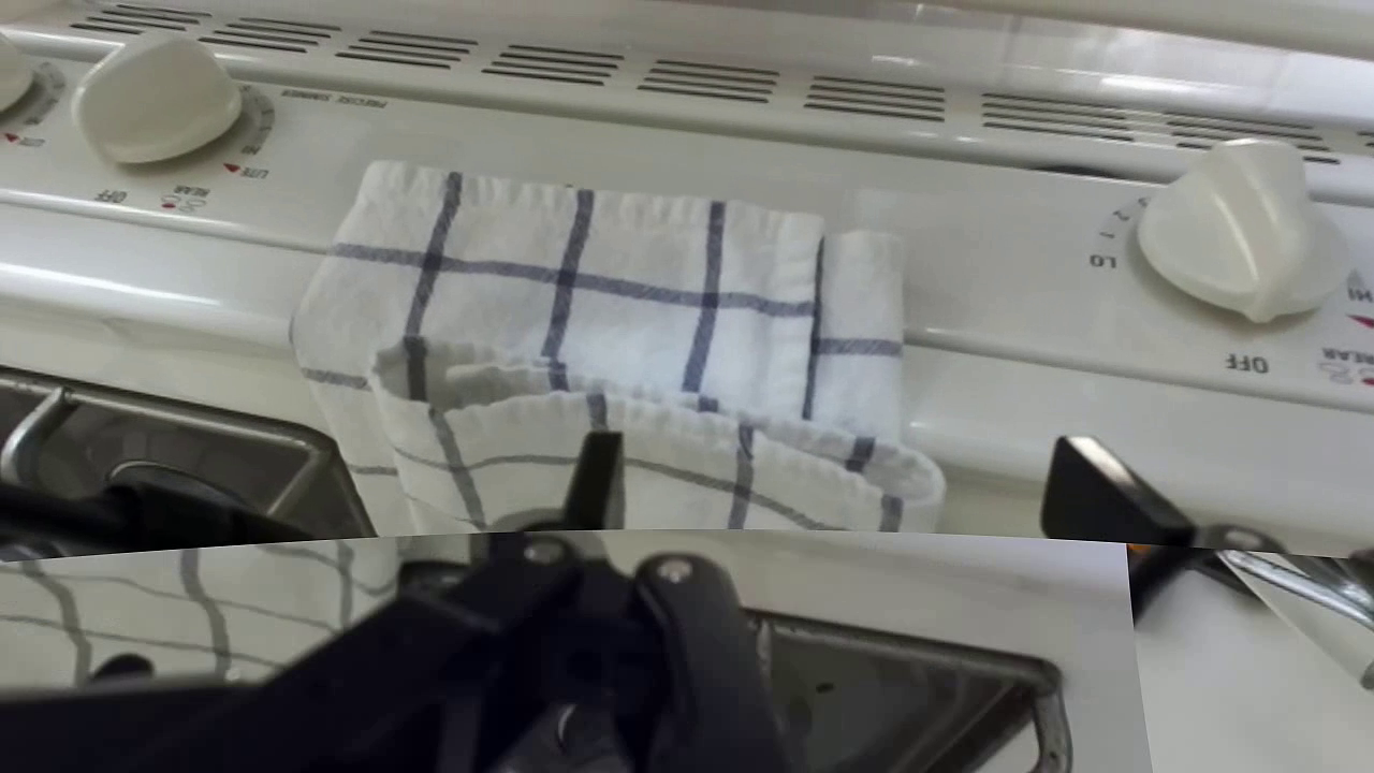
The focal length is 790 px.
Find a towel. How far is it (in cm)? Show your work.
Location: (531, 312)
Opposite edges: (294, 349), (900, 344)
Size in the image = sqrt((900 - 294)^2 + (349 - 344)^2) = 606 px
Physical size: about 15.8 cm
Distance = focal length * physical size / size in the image = 790 * 15.8 / 606 = 20.6 cm
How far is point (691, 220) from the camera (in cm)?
20.2
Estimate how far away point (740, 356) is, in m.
0.193
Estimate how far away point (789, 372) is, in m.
0.191
